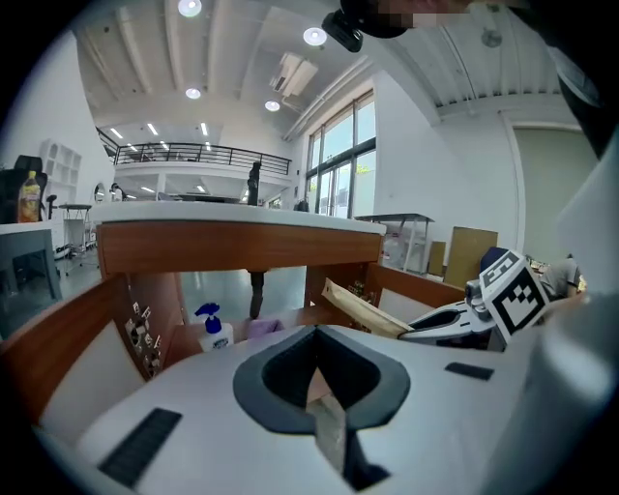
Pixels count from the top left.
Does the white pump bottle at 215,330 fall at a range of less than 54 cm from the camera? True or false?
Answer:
true
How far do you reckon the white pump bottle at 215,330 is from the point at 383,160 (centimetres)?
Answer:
321.4 cm
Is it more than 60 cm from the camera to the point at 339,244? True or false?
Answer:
false
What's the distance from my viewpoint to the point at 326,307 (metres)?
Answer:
0.587 m
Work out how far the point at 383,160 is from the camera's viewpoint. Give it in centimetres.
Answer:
234.5 cm
